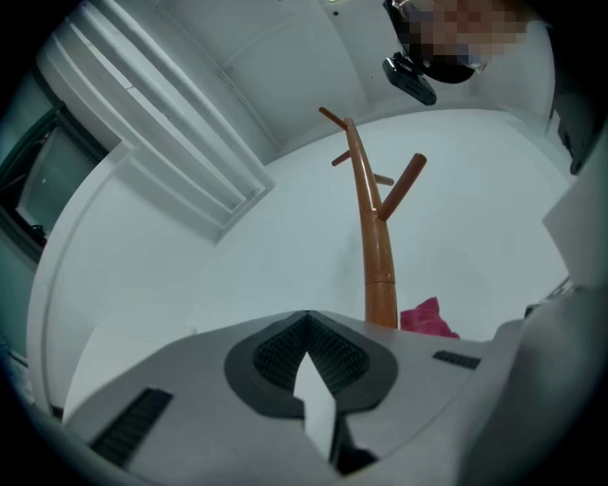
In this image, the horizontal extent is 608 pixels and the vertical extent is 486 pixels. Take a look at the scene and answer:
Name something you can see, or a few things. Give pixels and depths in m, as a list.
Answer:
- pole [380,276]: 0.137 m

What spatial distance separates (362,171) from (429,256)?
35.8cm

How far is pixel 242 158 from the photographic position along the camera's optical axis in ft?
2.553

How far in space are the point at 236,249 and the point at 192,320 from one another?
585 millimetres

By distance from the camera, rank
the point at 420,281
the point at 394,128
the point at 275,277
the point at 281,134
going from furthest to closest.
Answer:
the point at 281,134, the point at 394,128, the point at 275,277, the point at 420,281

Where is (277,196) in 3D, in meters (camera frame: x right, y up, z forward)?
(-0.181, 0.308, 0.919)

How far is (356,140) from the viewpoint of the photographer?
250mm

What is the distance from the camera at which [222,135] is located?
0.628 metres

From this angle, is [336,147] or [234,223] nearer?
[336,147]

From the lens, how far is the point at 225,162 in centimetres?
80.9

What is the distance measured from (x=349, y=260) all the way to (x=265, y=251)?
42.0 centimetres

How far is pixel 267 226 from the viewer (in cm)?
80.4

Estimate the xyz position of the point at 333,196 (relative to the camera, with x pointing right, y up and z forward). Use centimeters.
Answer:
(13.8, 22.2, 66.2)

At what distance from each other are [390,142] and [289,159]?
2.711 ft

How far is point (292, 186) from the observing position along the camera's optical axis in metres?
0.894

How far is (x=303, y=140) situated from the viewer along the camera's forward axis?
1.545m

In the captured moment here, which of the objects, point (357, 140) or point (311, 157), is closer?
point (357, 140)

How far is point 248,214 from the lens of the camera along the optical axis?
39.35 inches
